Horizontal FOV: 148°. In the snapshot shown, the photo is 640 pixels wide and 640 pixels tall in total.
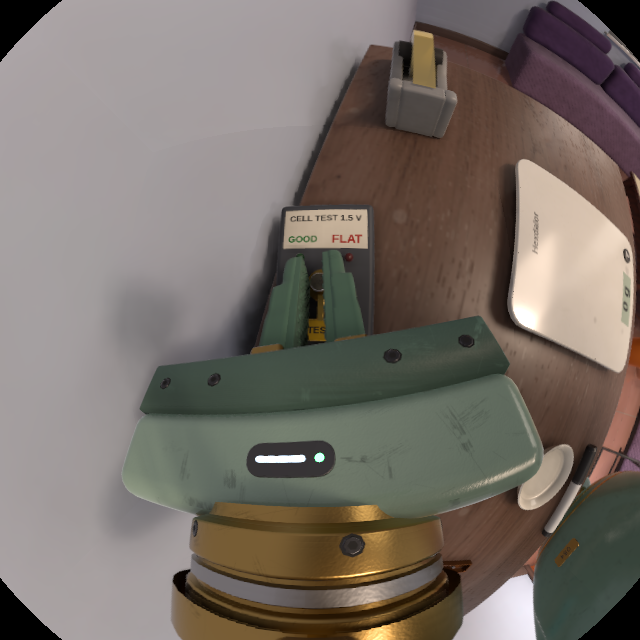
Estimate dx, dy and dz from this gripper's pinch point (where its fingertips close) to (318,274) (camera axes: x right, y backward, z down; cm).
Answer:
(0.2, -0.4, 0.4)

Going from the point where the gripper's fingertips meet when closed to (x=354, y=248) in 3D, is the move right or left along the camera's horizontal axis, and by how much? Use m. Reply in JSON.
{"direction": "right", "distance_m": 0.026}

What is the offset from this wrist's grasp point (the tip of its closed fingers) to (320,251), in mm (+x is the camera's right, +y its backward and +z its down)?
(3, -19, -16)

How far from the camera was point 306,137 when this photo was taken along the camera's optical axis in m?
0.189

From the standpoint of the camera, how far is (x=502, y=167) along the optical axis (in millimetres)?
165

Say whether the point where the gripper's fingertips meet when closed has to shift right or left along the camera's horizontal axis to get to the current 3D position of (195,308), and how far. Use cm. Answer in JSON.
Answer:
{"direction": "left", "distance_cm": 6.9}

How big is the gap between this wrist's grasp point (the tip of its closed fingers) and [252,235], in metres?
0.059

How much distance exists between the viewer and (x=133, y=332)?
87 mm

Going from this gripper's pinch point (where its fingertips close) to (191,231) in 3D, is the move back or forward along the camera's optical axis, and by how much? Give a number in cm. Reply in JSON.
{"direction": "back", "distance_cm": 4.3}

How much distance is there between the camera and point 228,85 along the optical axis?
0.078 meters

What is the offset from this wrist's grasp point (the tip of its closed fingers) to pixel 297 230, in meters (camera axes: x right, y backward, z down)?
(-0.014, -0.022, -0.033)

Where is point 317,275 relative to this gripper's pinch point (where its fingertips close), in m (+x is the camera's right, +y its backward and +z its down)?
(0.001, -0.004, 0.004)

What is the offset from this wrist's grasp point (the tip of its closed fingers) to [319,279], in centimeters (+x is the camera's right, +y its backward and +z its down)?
(0.2, -0.3, 0.7)

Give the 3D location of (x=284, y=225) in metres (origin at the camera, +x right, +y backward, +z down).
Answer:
(-0.026, -0.173, -0.070)

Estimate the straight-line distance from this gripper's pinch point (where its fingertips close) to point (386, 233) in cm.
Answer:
7.3

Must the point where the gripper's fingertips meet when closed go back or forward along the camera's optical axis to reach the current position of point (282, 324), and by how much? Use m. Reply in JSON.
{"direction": "back", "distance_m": 0.051}

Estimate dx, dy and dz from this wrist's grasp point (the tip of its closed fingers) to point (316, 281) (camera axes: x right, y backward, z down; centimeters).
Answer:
(0.0, -0.4, 0.8)
